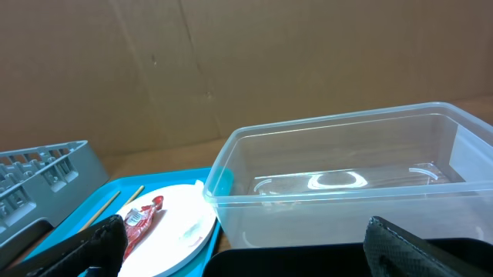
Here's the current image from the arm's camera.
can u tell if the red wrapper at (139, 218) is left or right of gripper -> Left.
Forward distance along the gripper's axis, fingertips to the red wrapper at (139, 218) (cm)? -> Approx. 22.6 centimeters.
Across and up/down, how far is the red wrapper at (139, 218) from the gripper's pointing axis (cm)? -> 16.3 centimeters left / 20.3 centimeters down.
